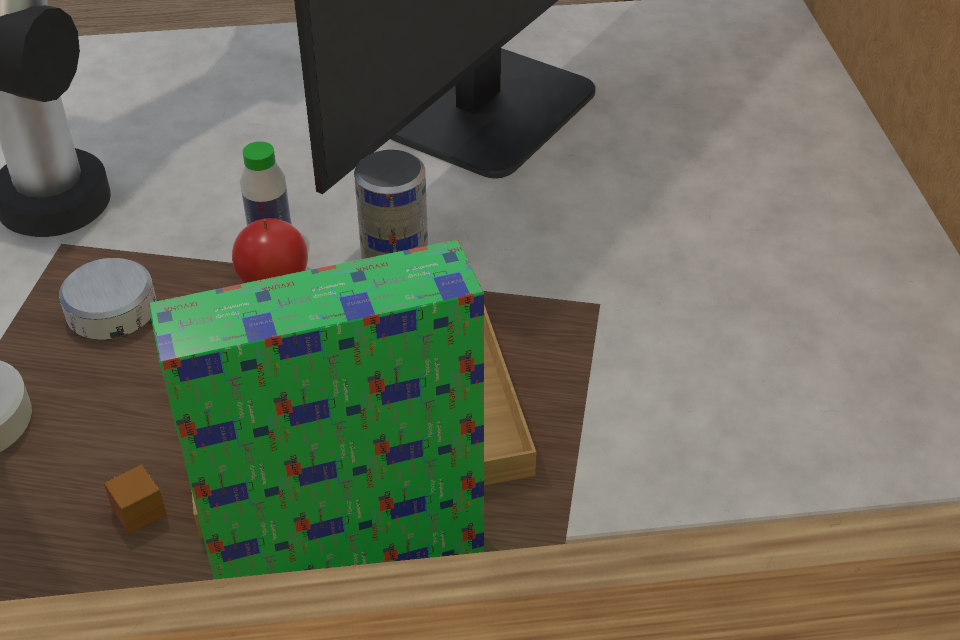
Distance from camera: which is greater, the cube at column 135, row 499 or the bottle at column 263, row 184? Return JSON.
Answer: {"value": "bottle"}
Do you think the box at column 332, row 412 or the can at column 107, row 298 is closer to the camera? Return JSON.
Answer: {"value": "box"}
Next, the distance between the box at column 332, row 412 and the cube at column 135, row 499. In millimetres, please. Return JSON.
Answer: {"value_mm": 265}
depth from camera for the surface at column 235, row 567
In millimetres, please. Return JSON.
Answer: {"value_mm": 891}
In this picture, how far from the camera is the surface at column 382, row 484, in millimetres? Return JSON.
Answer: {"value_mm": 881}
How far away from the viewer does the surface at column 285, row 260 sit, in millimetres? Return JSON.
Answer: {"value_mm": 1182}
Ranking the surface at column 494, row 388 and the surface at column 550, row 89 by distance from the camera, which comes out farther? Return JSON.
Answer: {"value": "surface at column 550, row 89"}
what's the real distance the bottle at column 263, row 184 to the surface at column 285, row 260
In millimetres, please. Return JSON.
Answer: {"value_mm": 83}
